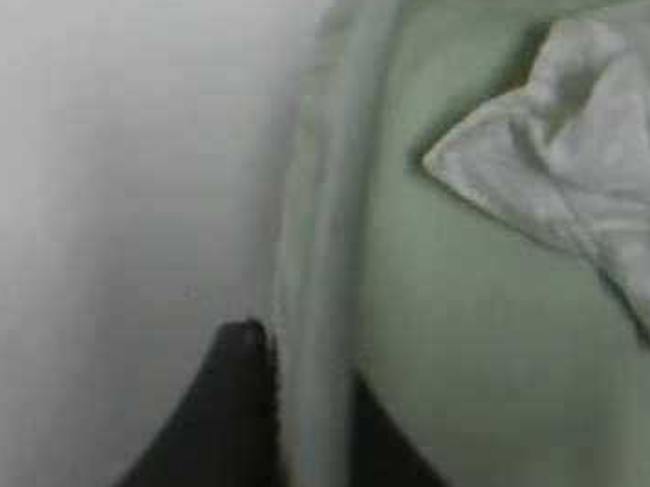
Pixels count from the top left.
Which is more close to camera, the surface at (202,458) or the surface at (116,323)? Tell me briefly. That would be the surface at (202,458).
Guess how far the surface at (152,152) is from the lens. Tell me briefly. 20.9 centimetres, roughly.
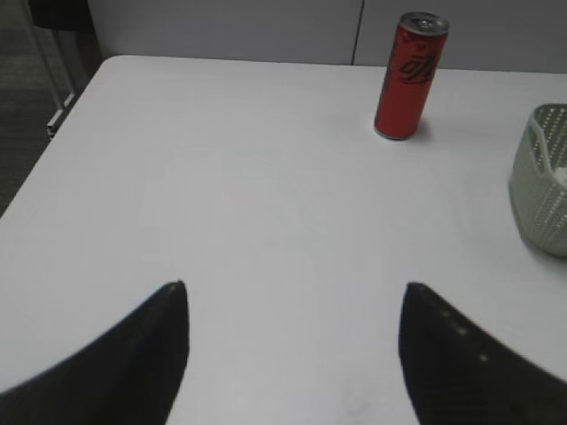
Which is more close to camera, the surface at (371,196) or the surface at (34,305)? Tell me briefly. That would be the surface at (34,305).
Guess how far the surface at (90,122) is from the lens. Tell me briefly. 53.1 centimetres, roughly.
